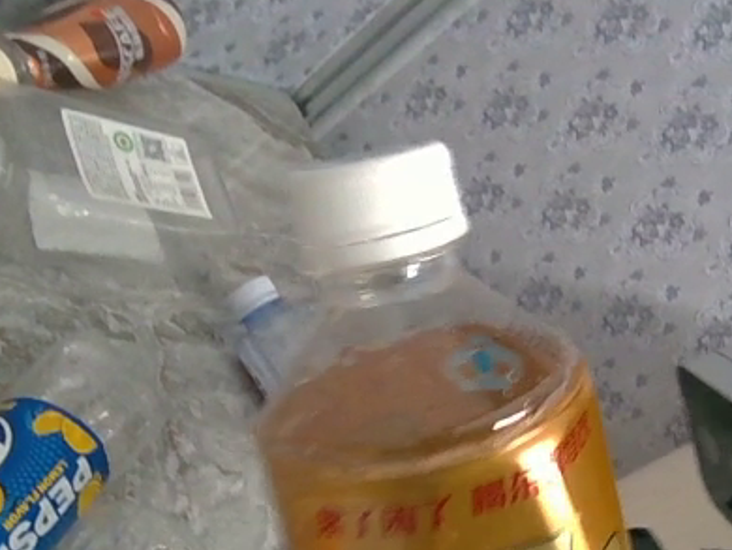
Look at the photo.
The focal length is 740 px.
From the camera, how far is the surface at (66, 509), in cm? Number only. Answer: 29.8
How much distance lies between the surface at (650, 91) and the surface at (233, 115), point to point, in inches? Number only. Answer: 14.4
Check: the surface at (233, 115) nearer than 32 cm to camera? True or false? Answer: False.
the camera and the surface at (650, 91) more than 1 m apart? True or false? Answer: False.
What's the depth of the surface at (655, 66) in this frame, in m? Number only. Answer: 0.642
